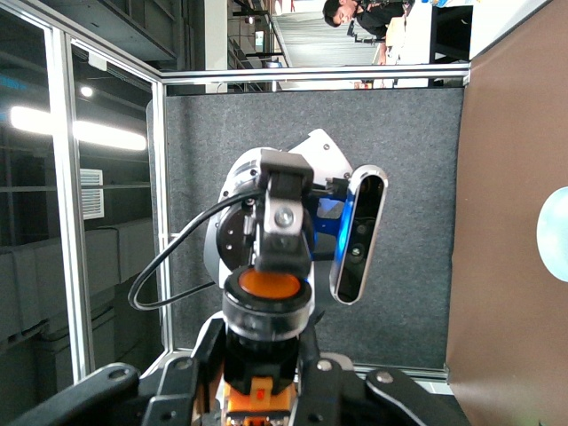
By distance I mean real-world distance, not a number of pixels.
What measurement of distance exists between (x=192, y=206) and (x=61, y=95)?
2.475ft

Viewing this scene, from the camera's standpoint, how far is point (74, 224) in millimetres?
892

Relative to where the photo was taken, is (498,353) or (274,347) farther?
(498,353)

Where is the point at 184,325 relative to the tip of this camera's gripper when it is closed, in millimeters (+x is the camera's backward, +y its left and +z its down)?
(-1422, 462, 453)

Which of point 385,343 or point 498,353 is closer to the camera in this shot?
point 498,353

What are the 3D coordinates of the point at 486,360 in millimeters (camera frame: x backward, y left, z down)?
(-1024, -604, 440)

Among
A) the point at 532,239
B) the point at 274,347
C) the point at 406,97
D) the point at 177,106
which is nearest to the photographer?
the point at 274,347

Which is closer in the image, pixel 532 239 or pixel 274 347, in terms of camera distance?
pixel 274 347

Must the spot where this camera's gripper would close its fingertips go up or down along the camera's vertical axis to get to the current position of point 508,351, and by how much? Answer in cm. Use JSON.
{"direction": "down", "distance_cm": 30.1}

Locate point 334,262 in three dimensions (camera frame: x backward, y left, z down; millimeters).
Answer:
(-265, -37, 37)

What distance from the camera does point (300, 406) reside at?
0.090 metres

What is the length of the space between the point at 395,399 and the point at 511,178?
1.003 meters

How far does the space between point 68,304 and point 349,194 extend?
0.945 m

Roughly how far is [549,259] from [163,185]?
4.291 feet

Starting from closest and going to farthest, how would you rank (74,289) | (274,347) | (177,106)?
(274,347) → (74,289) → (177,106)

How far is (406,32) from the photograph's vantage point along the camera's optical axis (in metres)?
2.285

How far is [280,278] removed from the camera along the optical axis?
0.153 meters

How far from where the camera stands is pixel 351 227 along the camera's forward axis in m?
0.253

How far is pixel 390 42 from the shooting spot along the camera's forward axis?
2.576 metres

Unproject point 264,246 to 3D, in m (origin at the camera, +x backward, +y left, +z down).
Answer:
(-0.140, 0.009, 0.013)

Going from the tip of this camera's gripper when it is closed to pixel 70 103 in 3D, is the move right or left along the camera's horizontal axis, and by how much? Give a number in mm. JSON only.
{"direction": "left", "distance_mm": 539}

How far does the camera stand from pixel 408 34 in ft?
7.335

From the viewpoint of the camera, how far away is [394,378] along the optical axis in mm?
107

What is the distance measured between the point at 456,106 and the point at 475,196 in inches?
14.77

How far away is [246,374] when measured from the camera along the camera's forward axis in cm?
13.5

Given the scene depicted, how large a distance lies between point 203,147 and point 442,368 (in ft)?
4.438

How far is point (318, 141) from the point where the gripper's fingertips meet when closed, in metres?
0.198
